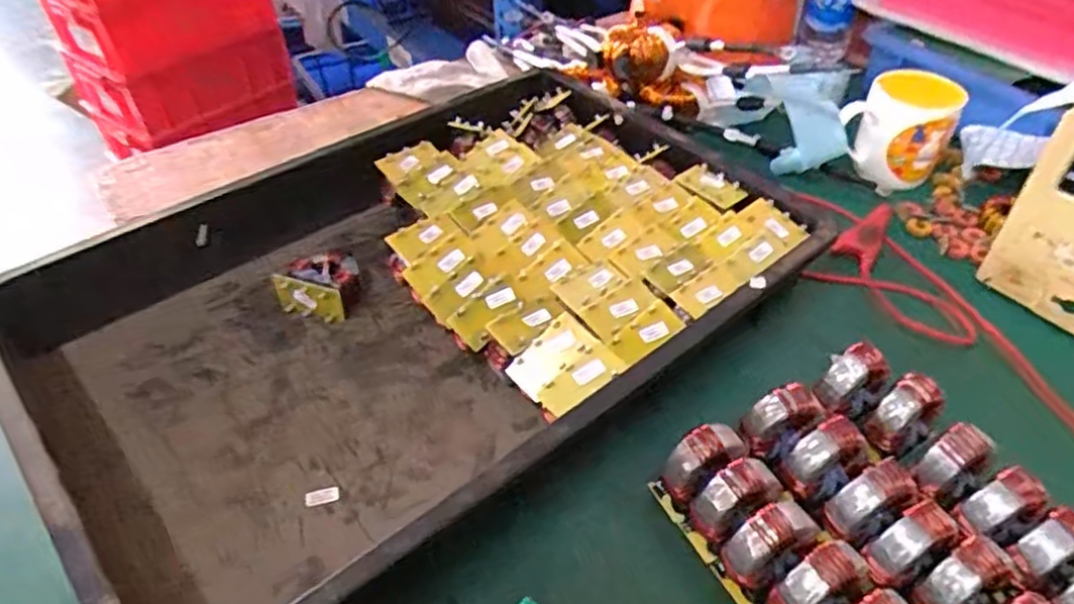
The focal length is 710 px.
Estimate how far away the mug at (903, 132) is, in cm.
70.9
